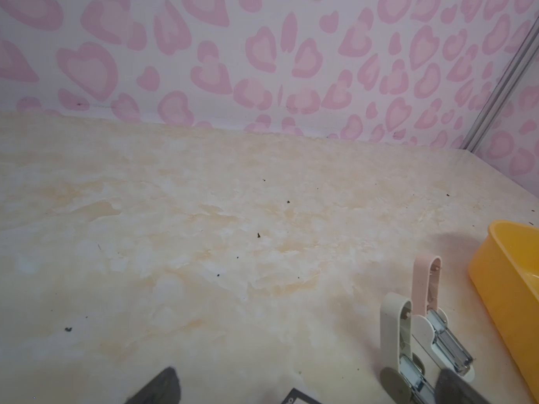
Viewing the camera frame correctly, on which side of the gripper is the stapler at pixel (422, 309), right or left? right
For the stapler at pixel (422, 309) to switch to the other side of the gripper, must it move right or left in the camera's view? left
